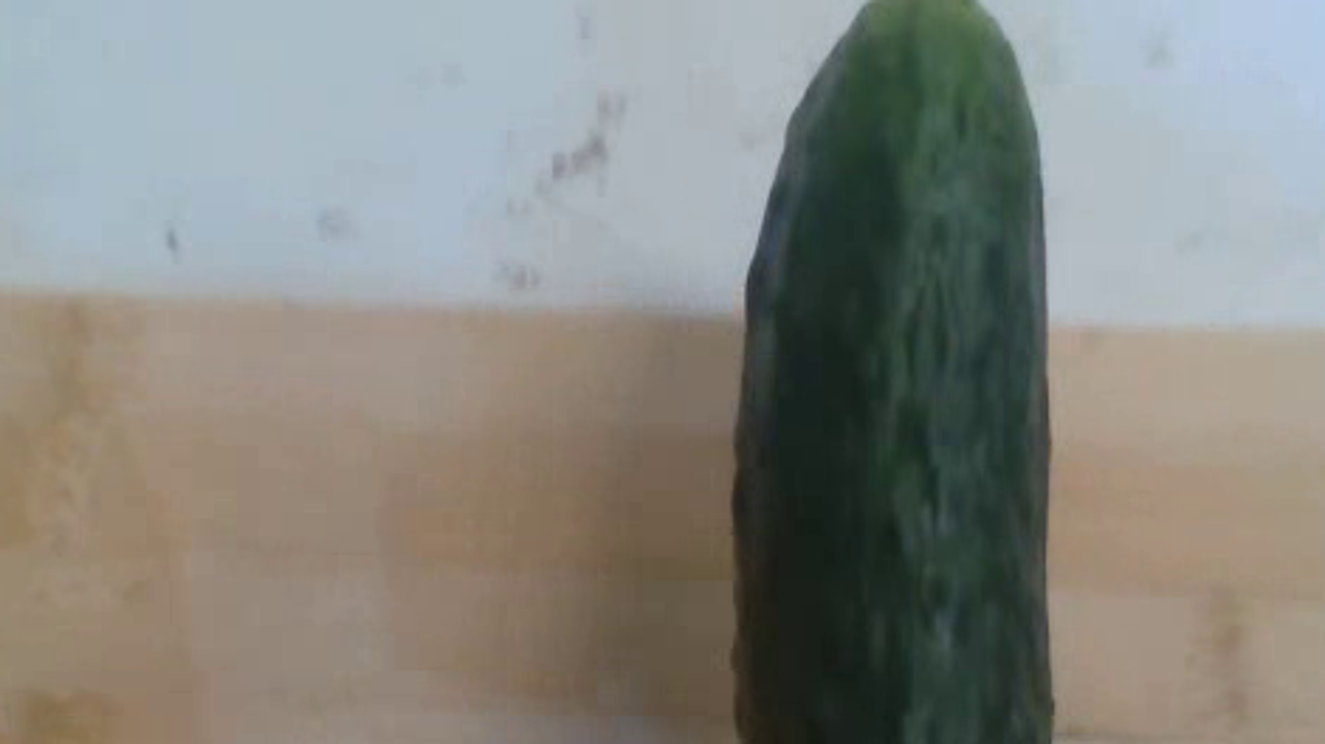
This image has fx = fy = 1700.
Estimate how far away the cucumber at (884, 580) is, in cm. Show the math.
Actual span ≈ 3.1 cm
Opposite edges: (737, 587), (1044, 574)
Apparent span = √((1044 − 737)² + (587 − 574)²) = 307 px
Distance = focal length × actual span / apparent span = 1700 × 3.1 / 307 = 17.2 cm
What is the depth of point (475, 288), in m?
0.28
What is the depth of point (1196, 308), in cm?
28.1
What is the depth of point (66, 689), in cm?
26.6
